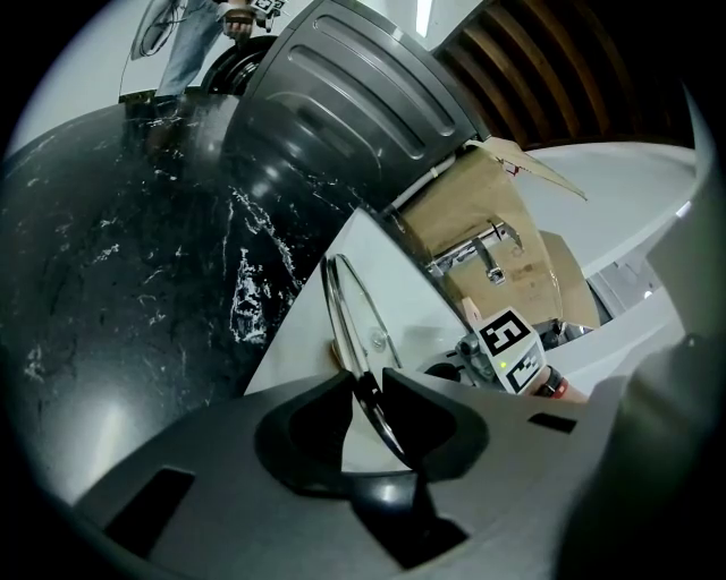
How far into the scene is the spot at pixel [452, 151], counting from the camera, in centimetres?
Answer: Around 33.6 centimetres.
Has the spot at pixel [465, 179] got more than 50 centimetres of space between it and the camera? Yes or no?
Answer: No.
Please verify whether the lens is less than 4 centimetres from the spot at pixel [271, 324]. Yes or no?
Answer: No.
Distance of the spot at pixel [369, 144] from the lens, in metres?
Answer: Around 0.347 metres.
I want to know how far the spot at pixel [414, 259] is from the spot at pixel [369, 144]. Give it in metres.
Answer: Around 0.314 metres.
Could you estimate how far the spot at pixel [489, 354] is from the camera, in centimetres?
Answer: Around 16.3 centimetres.
